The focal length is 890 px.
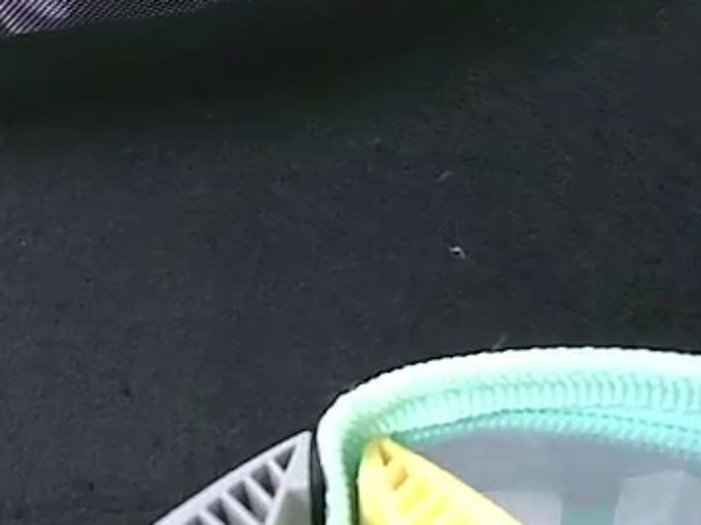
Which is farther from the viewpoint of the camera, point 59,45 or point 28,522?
point 59,45

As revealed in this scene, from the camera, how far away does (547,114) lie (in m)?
0.337

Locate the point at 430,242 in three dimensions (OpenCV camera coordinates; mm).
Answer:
(29, -7, 321)

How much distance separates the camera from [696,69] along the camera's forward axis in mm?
338

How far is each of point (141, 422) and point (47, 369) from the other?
4.2 centimetres

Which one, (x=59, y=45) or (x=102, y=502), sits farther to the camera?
(x=59, y=45)

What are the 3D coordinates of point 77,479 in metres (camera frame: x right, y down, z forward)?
(-0.092, 0.073, 0.298)

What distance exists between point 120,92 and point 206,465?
161mm

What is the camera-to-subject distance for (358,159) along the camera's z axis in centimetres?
33.9

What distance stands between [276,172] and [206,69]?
0.059 meters

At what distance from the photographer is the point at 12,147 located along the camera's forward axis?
1.186ft

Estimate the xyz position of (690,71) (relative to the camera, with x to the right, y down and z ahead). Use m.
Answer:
(0.128, -0.072, 0.338)

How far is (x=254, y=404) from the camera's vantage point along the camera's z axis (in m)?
0.301

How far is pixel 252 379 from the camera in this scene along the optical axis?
1.002ft

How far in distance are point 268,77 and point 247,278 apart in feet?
0.290

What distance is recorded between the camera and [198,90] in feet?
1.189

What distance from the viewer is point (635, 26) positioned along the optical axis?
1.146ft

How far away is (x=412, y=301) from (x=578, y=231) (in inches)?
2.53

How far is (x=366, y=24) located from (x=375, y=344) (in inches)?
5.44

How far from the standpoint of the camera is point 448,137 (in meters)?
0.338

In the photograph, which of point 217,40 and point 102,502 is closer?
point 102,502
